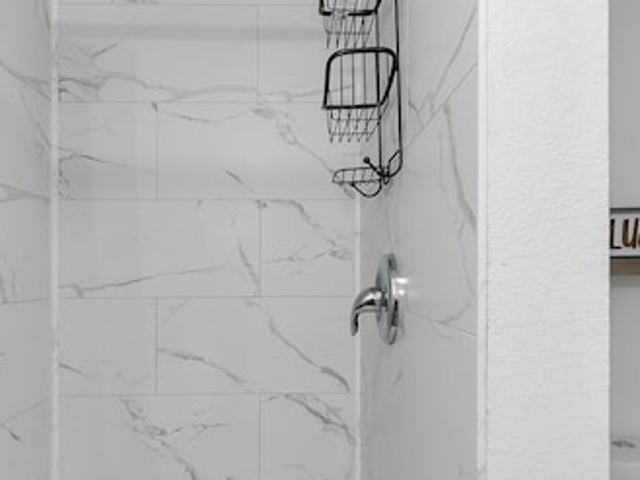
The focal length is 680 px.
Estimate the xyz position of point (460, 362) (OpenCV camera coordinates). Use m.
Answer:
(0.16, 0.14, 0.78)

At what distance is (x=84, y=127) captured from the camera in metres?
1.94

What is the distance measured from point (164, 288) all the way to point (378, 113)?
30.8 inches

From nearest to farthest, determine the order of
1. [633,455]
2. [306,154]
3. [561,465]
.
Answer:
[561,465] < [633,455] < [306,154]

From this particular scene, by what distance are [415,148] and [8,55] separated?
1056mm

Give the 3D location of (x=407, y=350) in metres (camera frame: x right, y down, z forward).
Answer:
(0.15, 0.20, 1.18)

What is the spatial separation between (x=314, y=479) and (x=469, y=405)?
1.31 metres

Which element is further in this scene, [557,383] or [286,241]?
[286,241]

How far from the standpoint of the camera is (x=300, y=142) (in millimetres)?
1973

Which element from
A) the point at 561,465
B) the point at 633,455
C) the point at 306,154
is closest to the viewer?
the point at 561,465

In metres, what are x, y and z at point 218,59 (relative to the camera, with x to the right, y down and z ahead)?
(-0.29, -0.51, 1.97)

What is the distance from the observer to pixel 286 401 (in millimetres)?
1928

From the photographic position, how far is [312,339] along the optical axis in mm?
1949

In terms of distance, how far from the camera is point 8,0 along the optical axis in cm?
163

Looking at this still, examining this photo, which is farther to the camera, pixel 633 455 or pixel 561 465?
pixel 633 455

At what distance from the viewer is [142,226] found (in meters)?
1.94

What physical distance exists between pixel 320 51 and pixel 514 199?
140 cm

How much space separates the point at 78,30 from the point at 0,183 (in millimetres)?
606

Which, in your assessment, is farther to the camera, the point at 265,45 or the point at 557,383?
the point at 265,45

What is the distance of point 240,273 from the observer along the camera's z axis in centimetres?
195

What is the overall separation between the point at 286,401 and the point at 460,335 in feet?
4.03

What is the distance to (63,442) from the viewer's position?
6.15ft

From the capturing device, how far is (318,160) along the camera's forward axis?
1975 millimetres
